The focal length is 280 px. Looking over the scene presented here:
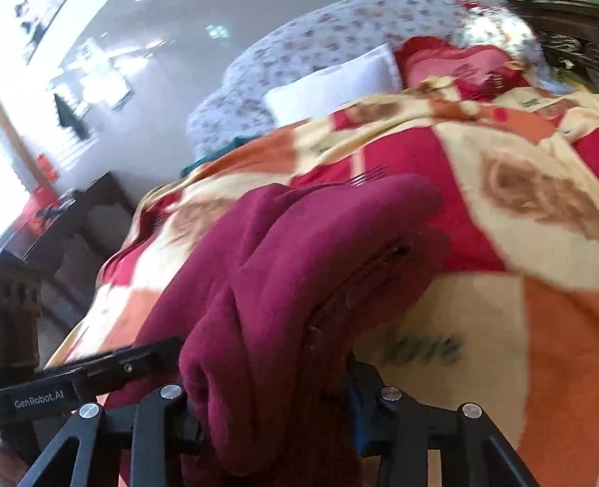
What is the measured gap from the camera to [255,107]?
0.87 meters

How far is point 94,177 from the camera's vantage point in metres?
1.61

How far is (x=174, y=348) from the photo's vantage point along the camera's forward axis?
0.14 m

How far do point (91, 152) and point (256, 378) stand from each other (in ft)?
6.87

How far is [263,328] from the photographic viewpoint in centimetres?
8.4

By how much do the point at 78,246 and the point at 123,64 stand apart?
1.65 meters

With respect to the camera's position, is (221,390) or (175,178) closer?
(221,390)

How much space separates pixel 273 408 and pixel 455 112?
19.07 inches

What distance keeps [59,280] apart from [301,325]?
1698 millimetres

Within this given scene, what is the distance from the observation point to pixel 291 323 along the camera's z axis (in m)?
0.08

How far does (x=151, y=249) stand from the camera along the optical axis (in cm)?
44.4

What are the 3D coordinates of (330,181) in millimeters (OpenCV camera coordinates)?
(46, -91, 403)

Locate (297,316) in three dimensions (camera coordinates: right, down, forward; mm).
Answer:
(0, 23, 86)

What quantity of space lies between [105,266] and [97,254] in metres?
2.03

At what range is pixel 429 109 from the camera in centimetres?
38.9

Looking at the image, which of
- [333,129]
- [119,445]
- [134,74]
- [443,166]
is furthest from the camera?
[134,74]

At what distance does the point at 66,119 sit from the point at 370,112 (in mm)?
1937

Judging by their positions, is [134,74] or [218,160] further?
[134,74]

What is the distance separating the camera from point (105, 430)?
5.3cm

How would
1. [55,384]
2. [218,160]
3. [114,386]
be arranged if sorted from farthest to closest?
[218,160]
[114,386]
[55,384]

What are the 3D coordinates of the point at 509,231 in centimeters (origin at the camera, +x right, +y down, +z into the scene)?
(18.8, -1.4, 20.2)

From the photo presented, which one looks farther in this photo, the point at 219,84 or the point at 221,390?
the point at 219,84

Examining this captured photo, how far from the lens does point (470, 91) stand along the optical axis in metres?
0.52
